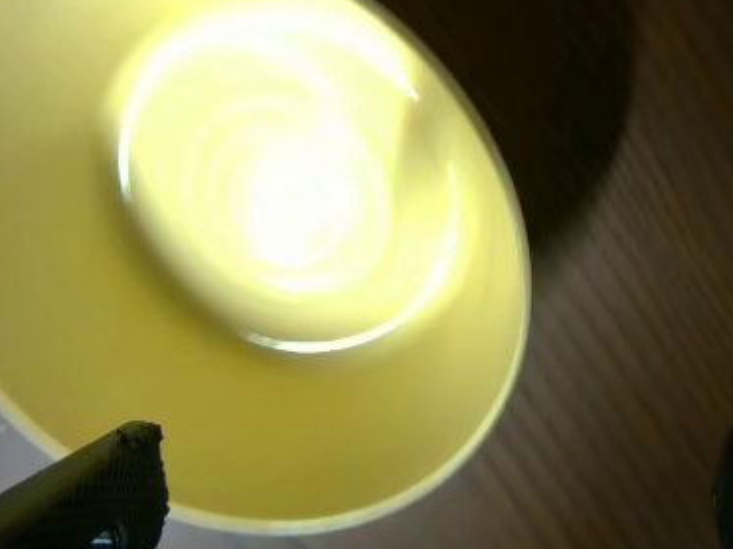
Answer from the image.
wrist-cam TCP alignment to the yellow bowl seen at (210, 212) = 53 millimetres left, then 8 millimetres up
camera-to-yellow bowl seen at (210, 212) distance = 157 millimetres
